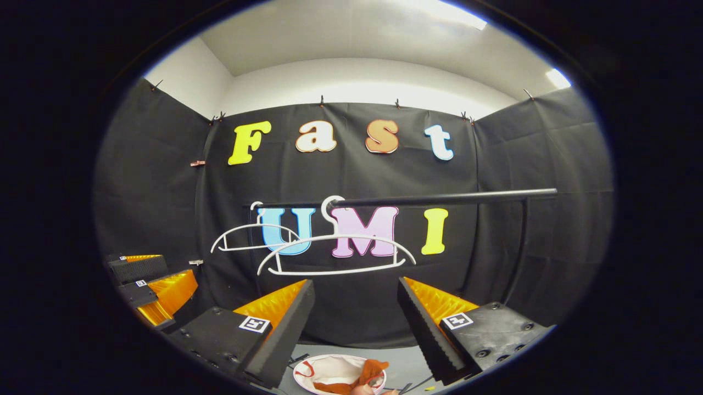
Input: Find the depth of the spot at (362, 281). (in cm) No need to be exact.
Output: 85 centimetres
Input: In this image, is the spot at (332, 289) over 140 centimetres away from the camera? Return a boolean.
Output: false
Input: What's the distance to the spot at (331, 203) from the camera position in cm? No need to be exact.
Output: 37 centimetres
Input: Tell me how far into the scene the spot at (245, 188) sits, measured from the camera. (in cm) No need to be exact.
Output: 85 centimetres
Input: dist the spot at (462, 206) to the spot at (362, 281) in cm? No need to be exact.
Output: 80 centimetres
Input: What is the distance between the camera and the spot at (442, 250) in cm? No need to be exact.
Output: 94 centimetres
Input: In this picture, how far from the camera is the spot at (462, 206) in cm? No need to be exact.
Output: 97 centimetres
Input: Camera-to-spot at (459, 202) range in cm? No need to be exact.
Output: 23 centimetres
